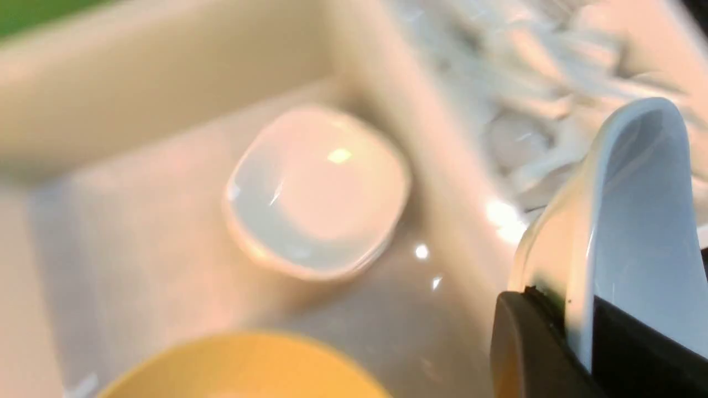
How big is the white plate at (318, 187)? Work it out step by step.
Actual size ≈ 12.9 cm
Opposite edges: (280, 271), (351, 117)
Size in pixels = √((351 − 280)² + (271 − 117)²) = 170 px
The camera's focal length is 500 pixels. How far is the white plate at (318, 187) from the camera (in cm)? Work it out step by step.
Distance = focal length × actual size / size in pixels = 500 × 12.9 / 170 = 37.9 cm
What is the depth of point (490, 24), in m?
0.43
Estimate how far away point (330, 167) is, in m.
0.39
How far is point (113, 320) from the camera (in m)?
0.43
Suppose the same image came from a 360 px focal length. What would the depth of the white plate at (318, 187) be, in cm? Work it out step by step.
Distance = focal length × actual size / size in pixels = 360 × 12.9 / 170 = 27.3 cm
